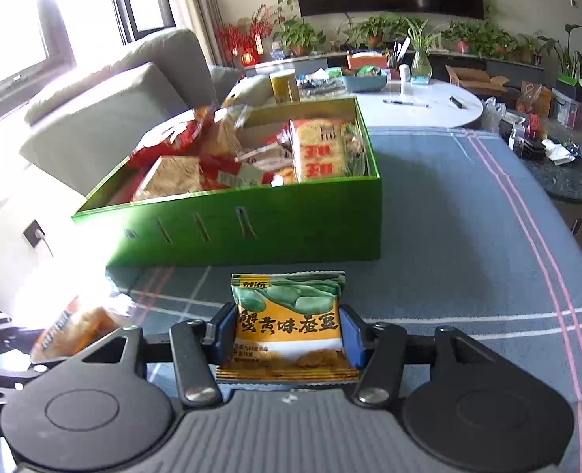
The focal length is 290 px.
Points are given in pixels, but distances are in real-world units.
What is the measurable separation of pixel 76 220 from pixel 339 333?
10.06 inches

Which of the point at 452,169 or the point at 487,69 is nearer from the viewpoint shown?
the point at 452,169

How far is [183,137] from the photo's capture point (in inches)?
11.03

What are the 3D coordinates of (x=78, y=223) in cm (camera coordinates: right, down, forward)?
(-20.4, -1.3, 22.8)

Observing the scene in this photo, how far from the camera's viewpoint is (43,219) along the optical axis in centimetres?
87.4

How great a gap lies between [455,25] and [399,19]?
50.9 centimetres

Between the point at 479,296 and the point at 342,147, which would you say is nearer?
the point at 479,296

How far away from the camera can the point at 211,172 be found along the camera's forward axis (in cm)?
20.4

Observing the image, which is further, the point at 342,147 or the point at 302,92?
the point at 302,92

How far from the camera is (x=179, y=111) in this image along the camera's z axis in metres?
0.550

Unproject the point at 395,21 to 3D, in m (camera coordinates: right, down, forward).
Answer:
(0.812, -1.673, 1.718)

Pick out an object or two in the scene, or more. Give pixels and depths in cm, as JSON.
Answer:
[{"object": "cake bar packet", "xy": [74, 328], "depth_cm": 13.1}, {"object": "blue striped cloth", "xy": [462, 252], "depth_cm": 19.4}, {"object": "yellow rice cracker pack", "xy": [320, 154], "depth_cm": 20.2}, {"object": "yellow-green bean snack bag", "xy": [288, 324], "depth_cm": 12.1}]

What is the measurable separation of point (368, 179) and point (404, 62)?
3.903ft

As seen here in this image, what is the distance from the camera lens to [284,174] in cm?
23.5

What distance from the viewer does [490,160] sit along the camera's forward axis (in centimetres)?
28.5

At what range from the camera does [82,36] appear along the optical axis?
3.317 ft

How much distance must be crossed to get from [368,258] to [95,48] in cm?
185.8

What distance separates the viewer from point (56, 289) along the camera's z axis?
0.831 feet
